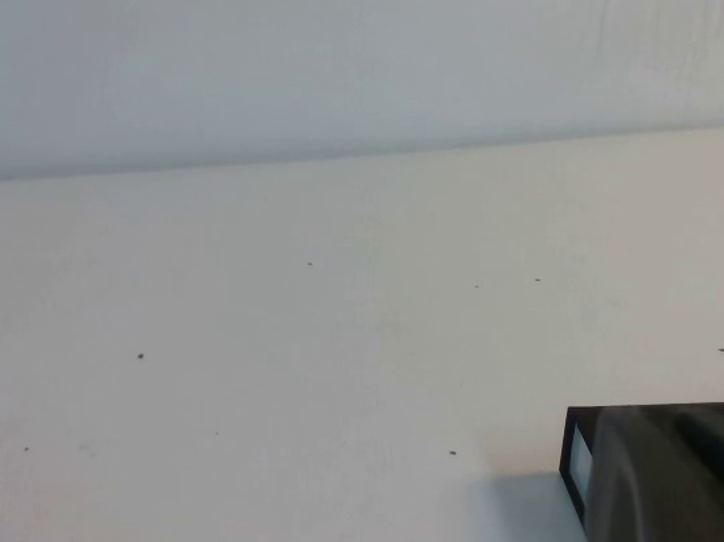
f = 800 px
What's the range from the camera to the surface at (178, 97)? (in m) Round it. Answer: 0.69 m
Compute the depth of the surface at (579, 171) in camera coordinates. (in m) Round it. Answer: 0.72 m
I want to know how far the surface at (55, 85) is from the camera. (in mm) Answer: 674 mm
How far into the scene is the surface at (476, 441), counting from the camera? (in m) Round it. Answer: 0.41 m
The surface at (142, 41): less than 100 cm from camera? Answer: Yes
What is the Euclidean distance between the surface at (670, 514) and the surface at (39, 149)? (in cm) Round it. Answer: 71 cm
